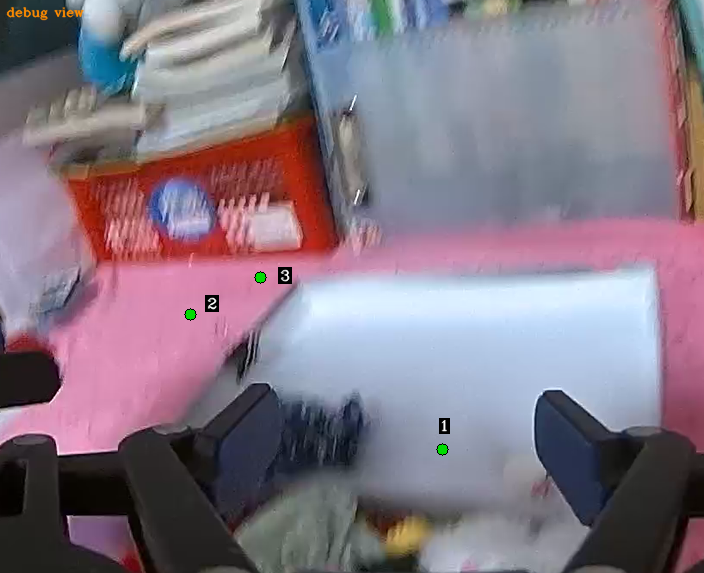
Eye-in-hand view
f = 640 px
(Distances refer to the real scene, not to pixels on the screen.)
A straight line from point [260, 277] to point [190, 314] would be 3 inches long.
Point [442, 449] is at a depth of 15 inches.
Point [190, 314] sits 25 inches from the camera.
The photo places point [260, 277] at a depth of 27 inches.
